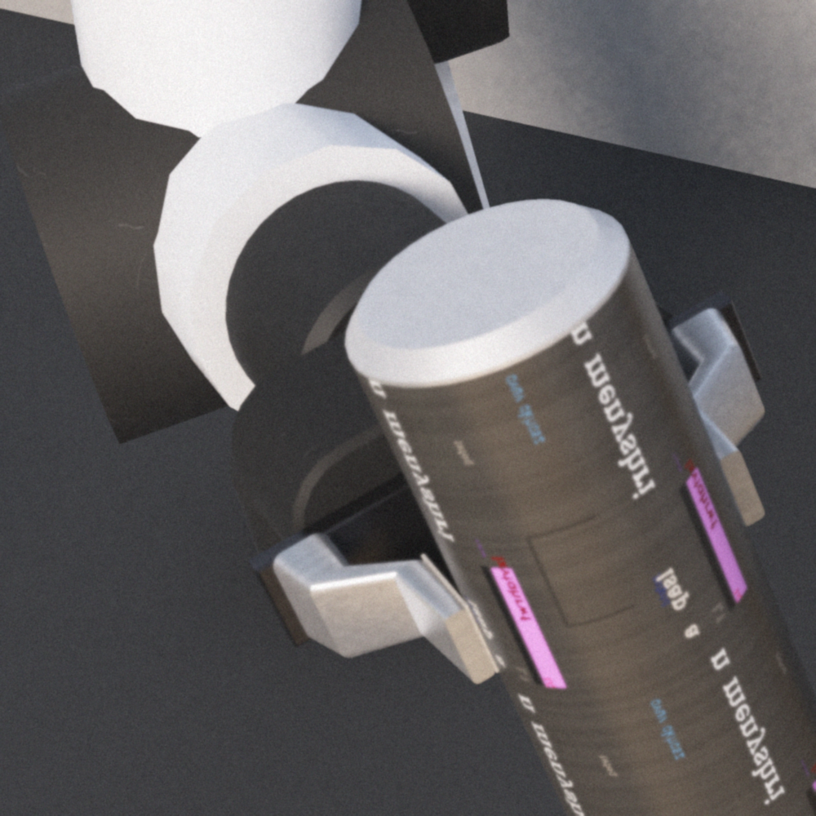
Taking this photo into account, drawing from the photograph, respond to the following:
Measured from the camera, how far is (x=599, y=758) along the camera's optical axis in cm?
52.3

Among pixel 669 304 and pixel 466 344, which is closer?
pixel 466 344

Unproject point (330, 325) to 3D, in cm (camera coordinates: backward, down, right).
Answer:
(-60.1, -1.7, -1.6)

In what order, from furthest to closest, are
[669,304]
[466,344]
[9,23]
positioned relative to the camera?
[9,23]
[669,304]
[466,344]

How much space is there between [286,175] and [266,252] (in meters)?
0.022

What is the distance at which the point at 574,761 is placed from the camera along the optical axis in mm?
527

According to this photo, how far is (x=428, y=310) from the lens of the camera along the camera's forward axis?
493 mm

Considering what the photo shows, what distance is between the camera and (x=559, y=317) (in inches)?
18.83

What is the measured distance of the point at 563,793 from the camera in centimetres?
54.1

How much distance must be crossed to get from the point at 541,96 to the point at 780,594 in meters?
0.325

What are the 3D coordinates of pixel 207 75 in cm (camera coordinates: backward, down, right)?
(-67.2, -7.8, -4.7)

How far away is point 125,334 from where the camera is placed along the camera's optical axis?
679 mm

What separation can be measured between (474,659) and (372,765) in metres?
0.261

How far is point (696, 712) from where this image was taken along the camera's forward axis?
51.6cm

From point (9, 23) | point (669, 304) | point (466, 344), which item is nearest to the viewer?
point (466, 344)

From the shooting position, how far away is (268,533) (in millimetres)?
847

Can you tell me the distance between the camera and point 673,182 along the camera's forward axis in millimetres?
1017

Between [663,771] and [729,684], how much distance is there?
0.80 inches

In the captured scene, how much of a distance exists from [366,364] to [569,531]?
0.045 metres

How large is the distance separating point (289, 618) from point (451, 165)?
158mm

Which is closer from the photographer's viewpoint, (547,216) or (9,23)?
(547,216)

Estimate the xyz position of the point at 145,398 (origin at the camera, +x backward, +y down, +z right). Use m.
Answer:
(-0.693, -0.002, -0.064)

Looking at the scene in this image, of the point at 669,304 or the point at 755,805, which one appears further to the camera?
the point at 669,304
